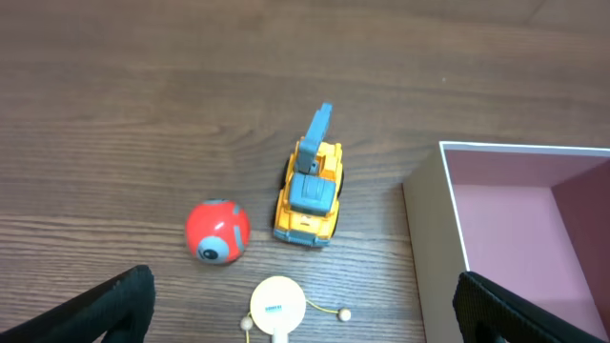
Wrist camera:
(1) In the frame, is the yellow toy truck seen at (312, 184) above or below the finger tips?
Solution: above
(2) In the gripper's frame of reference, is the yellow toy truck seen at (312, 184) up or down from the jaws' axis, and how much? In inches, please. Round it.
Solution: down: 2 in
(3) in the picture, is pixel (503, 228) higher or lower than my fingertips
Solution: higher
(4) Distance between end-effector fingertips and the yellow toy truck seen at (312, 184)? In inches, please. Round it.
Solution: approx. 7 in
